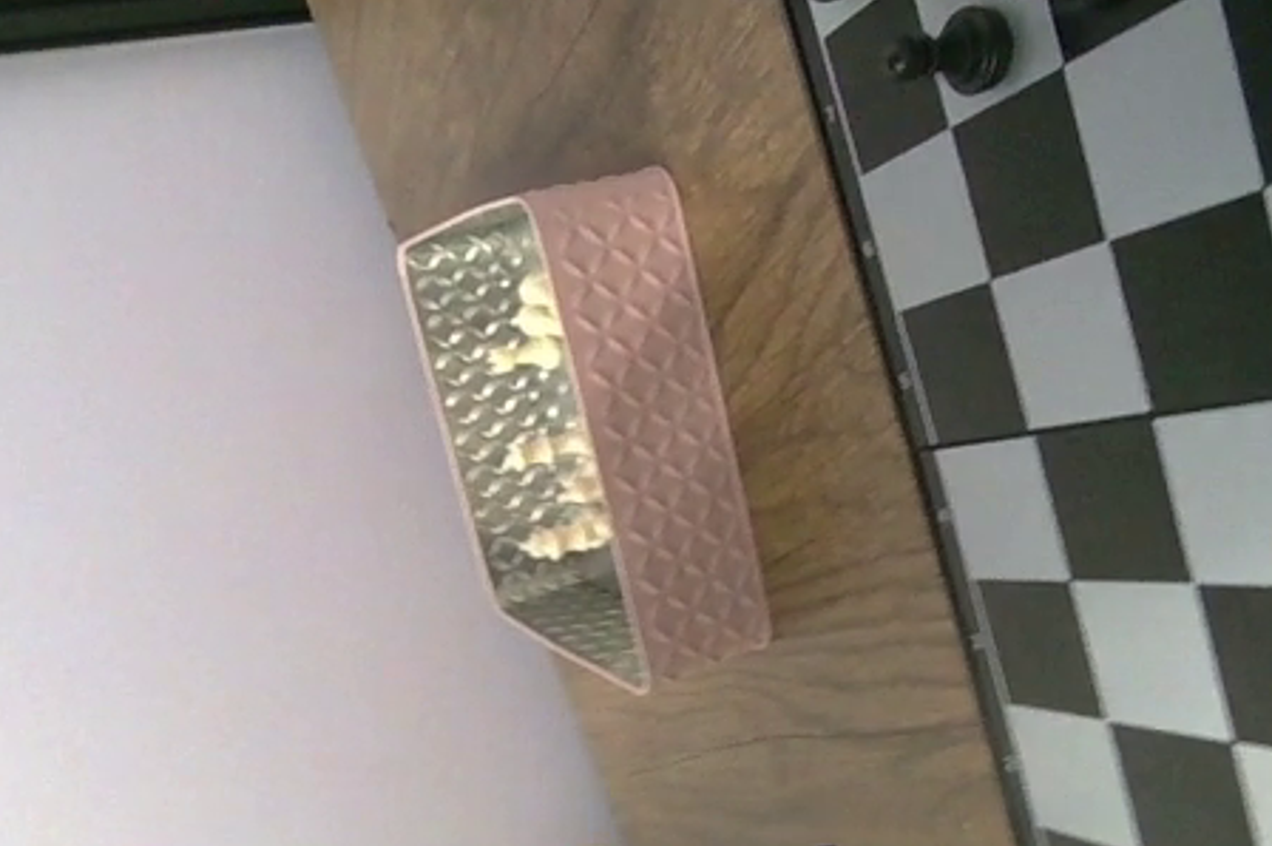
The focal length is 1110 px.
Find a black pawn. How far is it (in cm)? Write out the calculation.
Position in the image: (975, 49)
Opposite edges: (915, 78), (1009, 31)
Span in the image = sqrt((1009 - 915)^2 + (78 - 31)^2) = 105 px
Real span: about 1.9 cm
Depth = focal length * real span / span in the image = 1110 * 1.9 / 105 = 20.1 cm
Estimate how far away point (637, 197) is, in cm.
35.1
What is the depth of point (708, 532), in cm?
37.5
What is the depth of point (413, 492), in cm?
70.0
